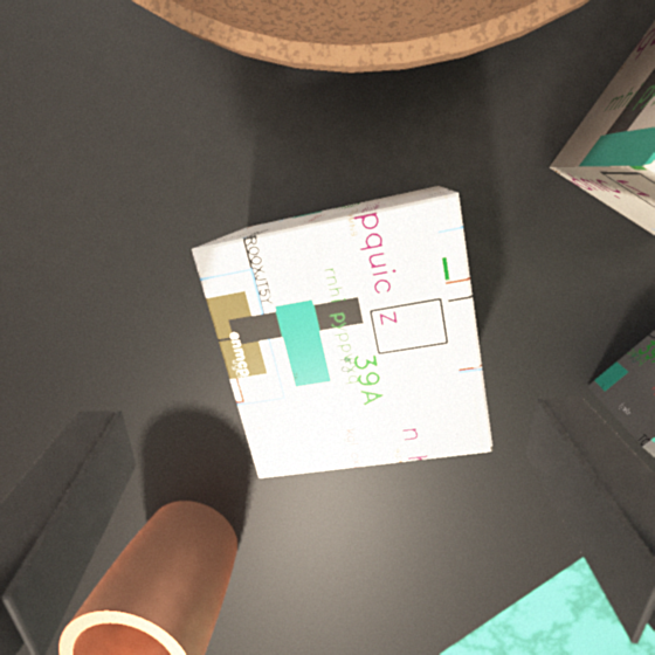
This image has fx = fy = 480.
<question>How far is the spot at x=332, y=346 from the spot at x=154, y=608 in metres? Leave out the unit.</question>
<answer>0.116</answer>
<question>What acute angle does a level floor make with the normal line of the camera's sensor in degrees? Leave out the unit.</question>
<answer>71</answer>
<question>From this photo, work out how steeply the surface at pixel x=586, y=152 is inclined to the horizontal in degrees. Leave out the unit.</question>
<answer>90</answer>
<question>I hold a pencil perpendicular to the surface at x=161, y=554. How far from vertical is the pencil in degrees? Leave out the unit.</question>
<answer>88</answer>
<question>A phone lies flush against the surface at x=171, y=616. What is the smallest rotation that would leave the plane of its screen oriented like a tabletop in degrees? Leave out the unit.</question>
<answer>90</answer>
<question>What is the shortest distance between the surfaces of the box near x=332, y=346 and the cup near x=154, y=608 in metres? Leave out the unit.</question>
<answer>0.066</answer>
